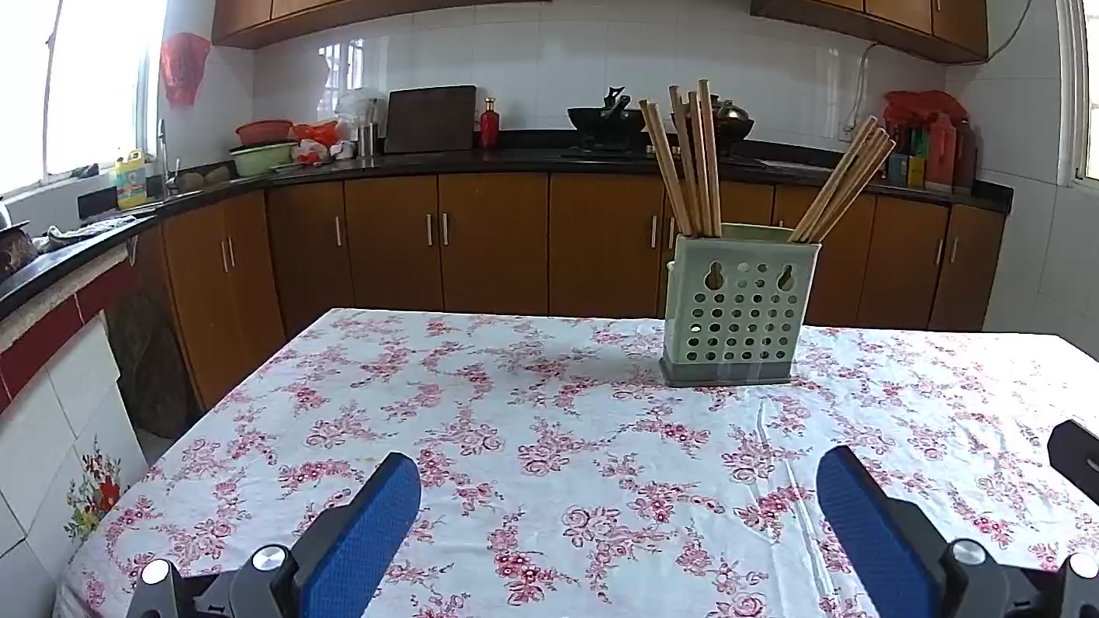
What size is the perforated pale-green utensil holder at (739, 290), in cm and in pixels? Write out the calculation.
True size ≈ 15.0 cm
Opposite edges: (733, 385), (746, 225)
Size in pixels = √((746 - 733)² + (385 - 225)²) = 161 px
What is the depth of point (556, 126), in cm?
189.9
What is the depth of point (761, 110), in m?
1.899
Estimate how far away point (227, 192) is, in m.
1.172
